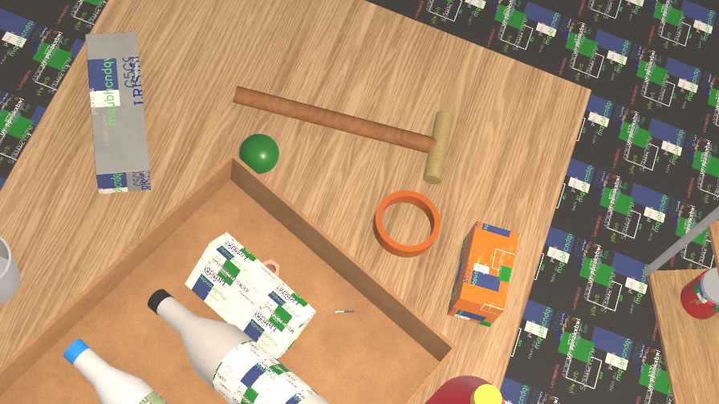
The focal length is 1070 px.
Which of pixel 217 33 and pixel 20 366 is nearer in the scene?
pixel 20 366

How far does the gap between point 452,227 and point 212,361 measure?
16.99 inches

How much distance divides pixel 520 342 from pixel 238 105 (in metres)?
0.97

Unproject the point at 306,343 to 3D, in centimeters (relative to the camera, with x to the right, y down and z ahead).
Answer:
(-7.1, 19.0, 143.2)

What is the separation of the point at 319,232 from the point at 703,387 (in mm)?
1207

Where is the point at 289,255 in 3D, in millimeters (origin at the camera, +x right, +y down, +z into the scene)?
(-97, 74, 1477)

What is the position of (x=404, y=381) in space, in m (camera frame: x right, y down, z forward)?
(0.060, 0.241, 1.432)

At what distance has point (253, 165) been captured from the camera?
148.2 centimetres

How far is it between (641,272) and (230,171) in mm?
1209

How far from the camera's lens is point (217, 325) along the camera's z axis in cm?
130.6

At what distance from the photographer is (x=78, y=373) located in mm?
1370

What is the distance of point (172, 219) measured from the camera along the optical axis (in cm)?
141.5

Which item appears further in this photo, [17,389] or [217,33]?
[217,33]

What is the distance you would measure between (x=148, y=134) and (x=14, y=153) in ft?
2.77

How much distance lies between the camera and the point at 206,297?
1.40 meters

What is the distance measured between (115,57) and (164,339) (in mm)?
400

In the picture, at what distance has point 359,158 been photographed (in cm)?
155.6

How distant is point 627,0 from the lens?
2657 millimetres

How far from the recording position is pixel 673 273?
2363 millimetres

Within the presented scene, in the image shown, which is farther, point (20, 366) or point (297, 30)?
point (297, 30)

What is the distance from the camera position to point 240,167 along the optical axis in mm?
1449
